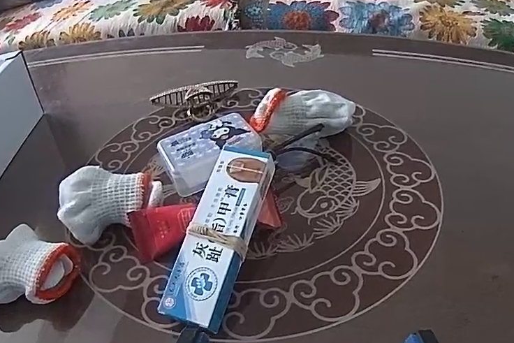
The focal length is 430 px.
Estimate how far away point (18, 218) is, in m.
0.380
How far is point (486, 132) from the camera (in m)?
0.460
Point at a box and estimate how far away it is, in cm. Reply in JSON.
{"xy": [189, 154], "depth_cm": 38.3}
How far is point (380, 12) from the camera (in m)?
0.875
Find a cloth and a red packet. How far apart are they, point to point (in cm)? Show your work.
Cloth: at (96, 198), depth ≈ 34.0 cm
Red packet: at (158, 226), depth ≈ 33.8 cm
Offset across the image ≈ 6.5 cm
Depth offset = 34.0 - 33.8 = 0.2 cm
Straight-line distance = √(offset across the image² + depth offset²) = √(6.5² + 0.2²) = 6.5 cm
